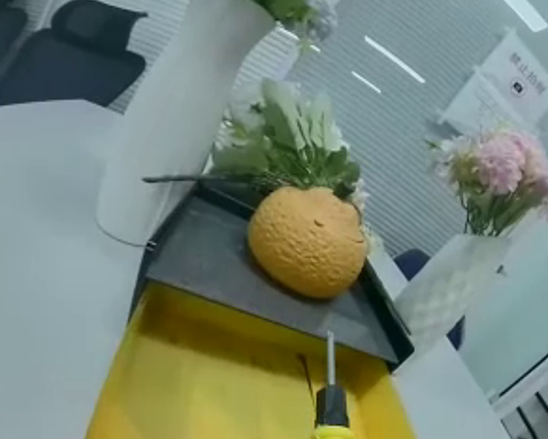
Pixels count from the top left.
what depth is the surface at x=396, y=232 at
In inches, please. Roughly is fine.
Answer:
44 inches
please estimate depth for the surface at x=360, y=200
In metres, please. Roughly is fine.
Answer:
0.37 metres
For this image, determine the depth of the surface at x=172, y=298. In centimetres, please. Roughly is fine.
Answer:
20 centimetres
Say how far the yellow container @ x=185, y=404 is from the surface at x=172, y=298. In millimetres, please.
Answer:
78 millimetres
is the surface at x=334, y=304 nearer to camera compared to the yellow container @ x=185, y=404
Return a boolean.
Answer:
false
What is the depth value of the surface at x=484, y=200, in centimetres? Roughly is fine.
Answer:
21 centimetres
